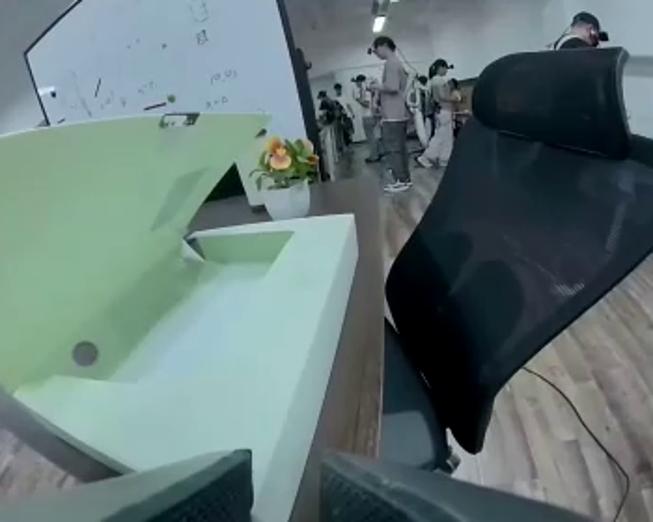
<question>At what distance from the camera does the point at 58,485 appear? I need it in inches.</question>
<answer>~4.5 in</answer>
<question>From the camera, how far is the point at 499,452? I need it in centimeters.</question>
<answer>~72.2 cm</answer>
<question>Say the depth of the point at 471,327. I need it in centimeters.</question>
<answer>~48.0 cm</answer>
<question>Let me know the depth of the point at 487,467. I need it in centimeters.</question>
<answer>~68.8 cm</answer>
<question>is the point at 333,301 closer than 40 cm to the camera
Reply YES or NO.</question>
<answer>YES</answer>
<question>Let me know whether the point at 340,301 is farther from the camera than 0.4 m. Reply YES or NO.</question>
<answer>NO</answer>
